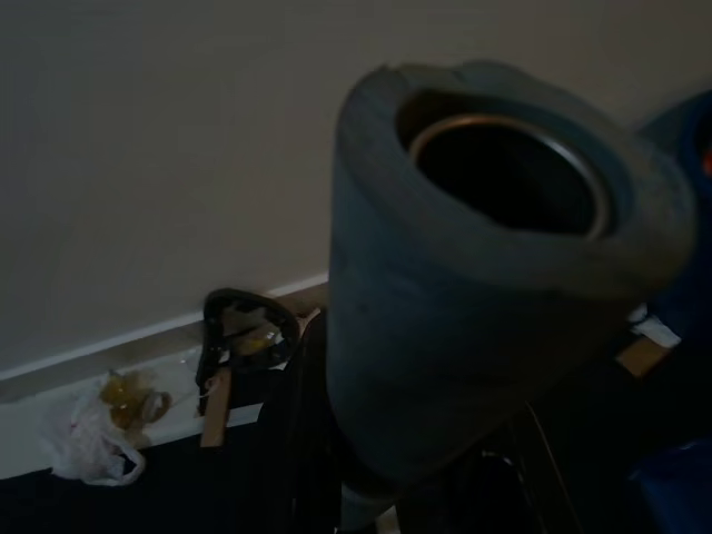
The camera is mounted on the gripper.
true distance point 251,337 to point 376,458	25.9 inches
depth reading for point 21,369	28.8 inches
distance point 21,369 to point 71,386	3.0 inches
camera range to point 71,386	30.1 inches
